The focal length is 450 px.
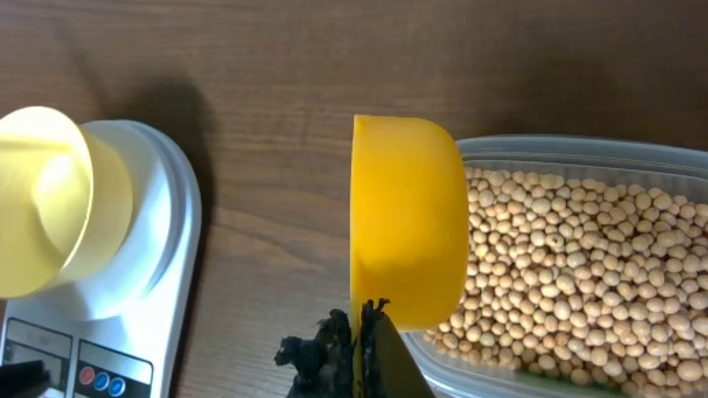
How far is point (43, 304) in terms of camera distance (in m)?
0.322

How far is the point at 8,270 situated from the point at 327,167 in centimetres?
22.6

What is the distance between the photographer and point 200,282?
315 mm

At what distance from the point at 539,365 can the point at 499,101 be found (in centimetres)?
15.3

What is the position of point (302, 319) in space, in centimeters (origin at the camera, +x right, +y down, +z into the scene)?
(-3.4, 7.8, 28.9)

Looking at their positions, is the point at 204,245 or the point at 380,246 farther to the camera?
the point at 204,245

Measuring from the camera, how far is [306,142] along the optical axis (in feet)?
1.009

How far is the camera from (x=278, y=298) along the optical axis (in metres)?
0.296

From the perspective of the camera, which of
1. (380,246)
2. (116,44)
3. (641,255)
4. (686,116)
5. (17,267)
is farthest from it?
(116,44)

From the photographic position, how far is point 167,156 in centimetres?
30.4

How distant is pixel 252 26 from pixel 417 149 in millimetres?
265

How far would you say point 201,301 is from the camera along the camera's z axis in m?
0.312

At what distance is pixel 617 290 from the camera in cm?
19.7

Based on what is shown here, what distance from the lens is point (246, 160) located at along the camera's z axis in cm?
31.9

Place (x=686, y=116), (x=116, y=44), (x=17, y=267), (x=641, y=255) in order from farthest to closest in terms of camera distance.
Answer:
1. (x=116, y=44)
2. (x=17, y=267)
3. (x=686, y=116)
4. (x=641, y=255)

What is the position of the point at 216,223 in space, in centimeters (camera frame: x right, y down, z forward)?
(-9.9, 1.8, 31.8)

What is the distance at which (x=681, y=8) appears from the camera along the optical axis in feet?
0.832

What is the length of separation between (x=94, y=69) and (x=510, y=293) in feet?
1.231

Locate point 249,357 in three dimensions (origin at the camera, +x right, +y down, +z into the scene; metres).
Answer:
(-0.070, 0.106, 0.296)

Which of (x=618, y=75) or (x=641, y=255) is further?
(x=618, y=75)

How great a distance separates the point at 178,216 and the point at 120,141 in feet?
0.227

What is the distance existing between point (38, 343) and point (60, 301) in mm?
45
